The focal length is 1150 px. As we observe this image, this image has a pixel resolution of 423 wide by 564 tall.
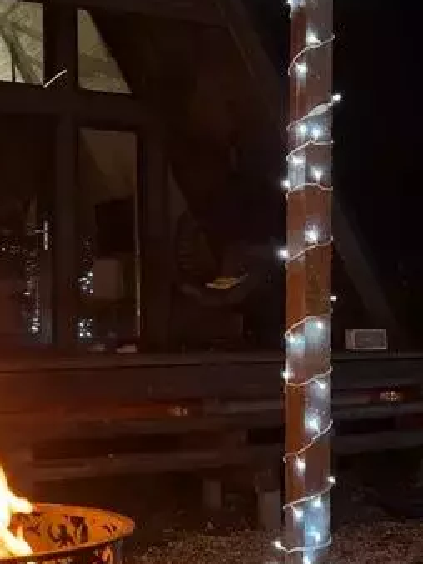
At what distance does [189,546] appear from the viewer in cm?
851

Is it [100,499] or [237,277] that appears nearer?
[100,499]

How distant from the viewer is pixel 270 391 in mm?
10065

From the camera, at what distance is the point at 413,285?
15.2 metres

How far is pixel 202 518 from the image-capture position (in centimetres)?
954

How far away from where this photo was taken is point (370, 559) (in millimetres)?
8152

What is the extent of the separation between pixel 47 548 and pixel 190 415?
4600 millimetres

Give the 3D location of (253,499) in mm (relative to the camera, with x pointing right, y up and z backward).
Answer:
(356, -1854, -9893)

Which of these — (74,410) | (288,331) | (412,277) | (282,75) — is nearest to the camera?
(288,331)

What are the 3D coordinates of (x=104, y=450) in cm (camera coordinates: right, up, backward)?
(-89, -139, -950)

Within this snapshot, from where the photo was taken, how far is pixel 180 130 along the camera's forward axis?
12020 millimetres

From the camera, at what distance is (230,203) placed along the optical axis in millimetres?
11984

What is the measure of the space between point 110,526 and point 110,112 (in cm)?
761

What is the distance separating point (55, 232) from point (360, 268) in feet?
9.59

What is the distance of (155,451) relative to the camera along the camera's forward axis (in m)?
9.64

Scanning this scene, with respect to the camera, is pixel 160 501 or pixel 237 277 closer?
pixel 160 501

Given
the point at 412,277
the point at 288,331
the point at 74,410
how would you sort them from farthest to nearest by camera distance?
the point at 412,277 > the point at 74,410 > the point at 288,331

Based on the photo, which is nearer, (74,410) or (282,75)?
(74,410)

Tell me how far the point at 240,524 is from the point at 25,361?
87.2 inches

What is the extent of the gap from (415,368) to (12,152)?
4722mm

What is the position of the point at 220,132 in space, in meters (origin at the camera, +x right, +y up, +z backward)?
(0.09, 1.53, -11.71)

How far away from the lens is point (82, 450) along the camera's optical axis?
30.6 ft

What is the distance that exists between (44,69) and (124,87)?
884 millimetres
